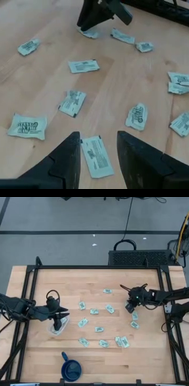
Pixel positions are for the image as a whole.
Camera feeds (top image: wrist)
The sachet at x=95, y=157 measures 3 cm across.
A ruler laid along the sachet at x=95, y=157 would read about 6 cm.
